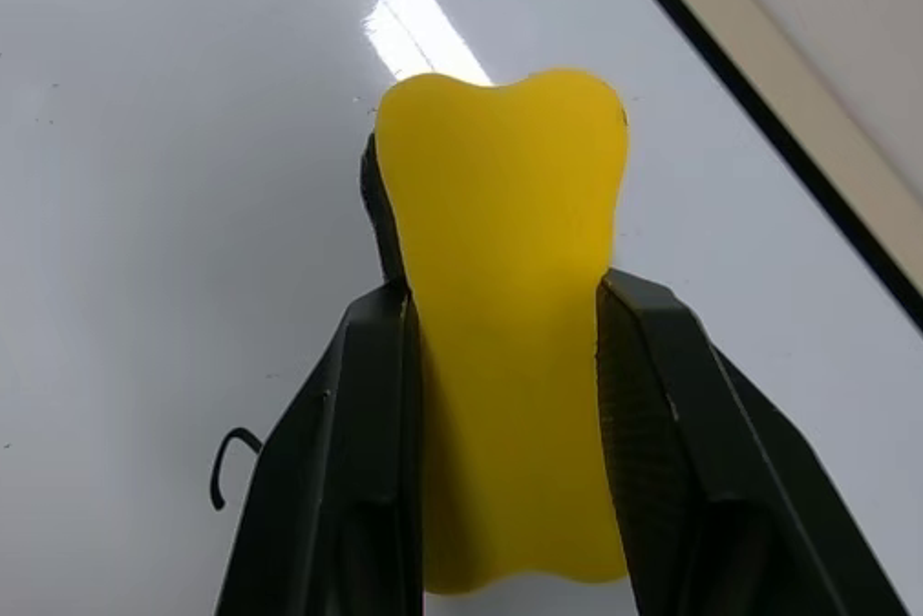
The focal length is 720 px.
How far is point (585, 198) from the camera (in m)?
0.097
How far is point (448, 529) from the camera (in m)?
0.092
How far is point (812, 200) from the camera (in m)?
0.130
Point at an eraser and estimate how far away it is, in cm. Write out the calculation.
Position in the image: (507, 364)
Edge pixels: (497, 86), (537, 572)
Apparent size = √((537 − 497)² + (572 − 86)²) = 488 px
Actual size ≈ 6.4 cm
Distance = focal length × actual size / apparent size = 720 × 6.4 / 488 = 9.4 cm
